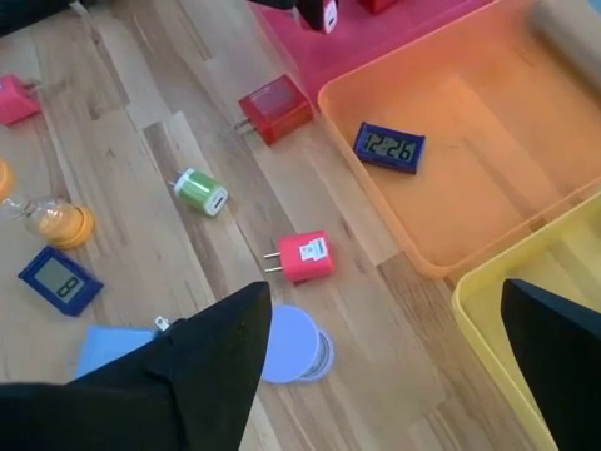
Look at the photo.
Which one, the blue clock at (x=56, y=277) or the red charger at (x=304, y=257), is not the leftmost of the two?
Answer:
The red charger
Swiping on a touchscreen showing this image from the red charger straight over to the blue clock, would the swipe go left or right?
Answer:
Left
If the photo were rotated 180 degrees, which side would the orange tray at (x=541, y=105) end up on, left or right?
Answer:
Left
